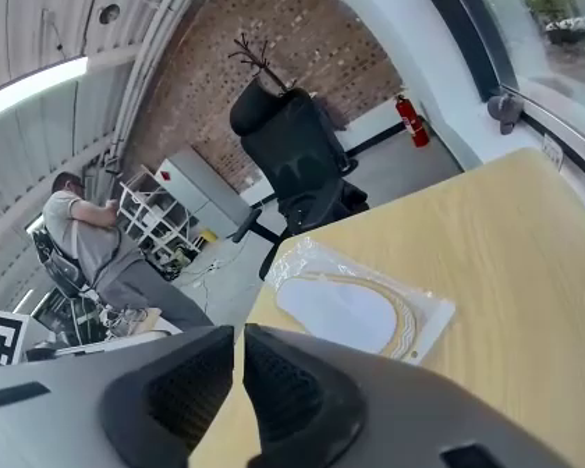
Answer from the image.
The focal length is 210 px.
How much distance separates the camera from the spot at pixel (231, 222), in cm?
About 295.8 cm.
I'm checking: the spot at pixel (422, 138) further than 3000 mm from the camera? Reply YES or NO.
NO.
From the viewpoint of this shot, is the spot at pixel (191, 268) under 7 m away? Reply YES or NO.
YES.
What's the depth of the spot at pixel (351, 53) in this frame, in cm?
About 164.8 cm.
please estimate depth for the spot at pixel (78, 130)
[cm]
About 180.9 cm.
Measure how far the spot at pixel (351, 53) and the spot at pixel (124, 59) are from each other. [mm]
About 2499 mm.
